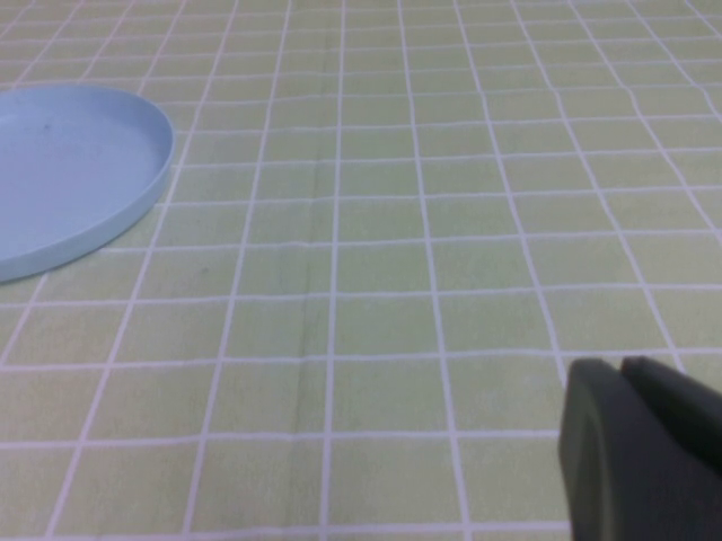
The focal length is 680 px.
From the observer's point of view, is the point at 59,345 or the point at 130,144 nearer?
the point at 59,345

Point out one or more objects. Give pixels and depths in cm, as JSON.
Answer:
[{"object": "light blue plate", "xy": [68, 180], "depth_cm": 39.0}]

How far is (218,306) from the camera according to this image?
1.025ft

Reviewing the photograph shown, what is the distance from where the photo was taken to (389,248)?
1.117 feet

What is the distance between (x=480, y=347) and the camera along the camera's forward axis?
0.954 ft

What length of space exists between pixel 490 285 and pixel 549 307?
0.03m

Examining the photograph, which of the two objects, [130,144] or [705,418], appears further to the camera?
[130,144]

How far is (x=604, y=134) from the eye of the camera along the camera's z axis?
0.42 m

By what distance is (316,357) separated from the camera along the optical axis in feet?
0.94

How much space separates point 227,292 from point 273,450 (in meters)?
0.09

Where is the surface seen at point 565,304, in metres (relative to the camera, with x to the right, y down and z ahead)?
(0.097, 0.012, 0.309)

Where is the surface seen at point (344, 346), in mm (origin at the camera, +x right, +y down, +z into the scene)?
(-3, 30, 293)

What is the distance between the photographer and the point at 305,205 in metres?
0.37

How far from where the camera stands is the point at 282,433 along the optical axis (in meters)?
0.26

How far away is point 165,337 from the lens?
298 millimetres

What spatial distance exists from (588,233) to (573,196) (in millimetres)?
33

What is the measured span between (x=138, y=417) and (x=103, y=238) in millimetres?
114

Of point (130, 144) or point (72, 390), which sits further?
point (130, 144)
